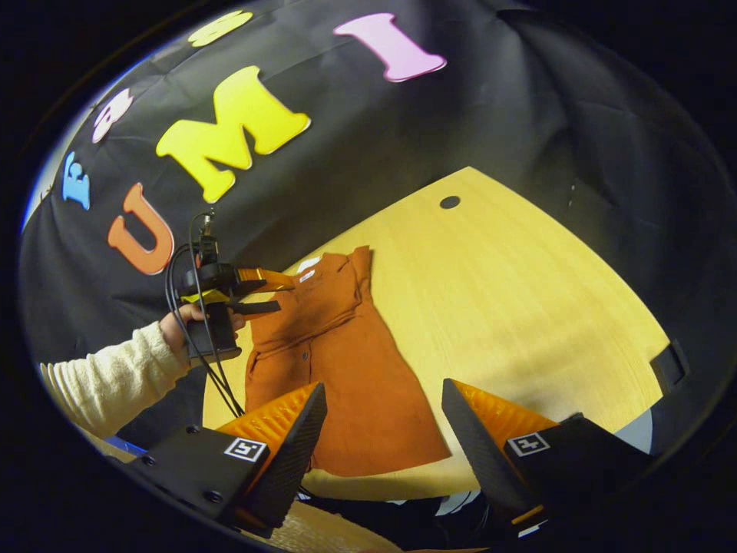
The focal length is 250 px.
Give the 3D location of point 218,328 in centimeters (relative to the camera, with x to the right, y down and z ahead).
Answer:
(-20.3, 7.7, 28.1)

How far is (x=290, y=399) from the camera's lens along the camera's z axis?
0.120 metres

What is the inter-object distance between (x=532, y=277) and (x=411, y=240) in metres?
0.297

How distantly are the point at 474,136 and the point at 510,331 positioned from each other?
22.69 inches

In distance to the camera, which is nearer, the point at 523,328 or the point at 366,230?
the point at 523,328

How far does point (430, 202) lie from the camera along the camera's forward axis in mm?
615

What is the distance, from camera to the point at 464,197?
0.549 meters

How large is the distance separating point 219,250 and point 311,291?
1.183 feet

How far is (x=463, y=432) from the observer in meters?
0.097

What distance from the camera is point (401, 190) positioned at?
67.1 centimetres

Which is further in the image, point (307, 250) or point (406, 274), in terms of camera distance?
point (307, 250)

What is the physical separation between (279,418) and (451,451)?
0.265 meters

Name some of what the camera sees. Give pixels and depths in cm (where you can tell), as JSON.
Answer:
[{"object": "garment", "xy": [343, 368], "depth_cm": 42.1}, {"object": "tabletop", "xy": [520, 307], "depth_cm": 31.0}, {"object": "cream sleeve", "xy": [106, 380]}]

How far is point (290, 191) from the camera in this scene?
0.602 metres

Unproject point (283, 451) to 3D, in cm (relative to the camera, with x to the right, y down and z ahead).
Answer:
(-3.6, 7.8, 7.1)

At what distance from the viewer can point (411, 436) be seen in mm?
270

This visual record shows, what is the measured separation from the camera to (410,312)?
427mm
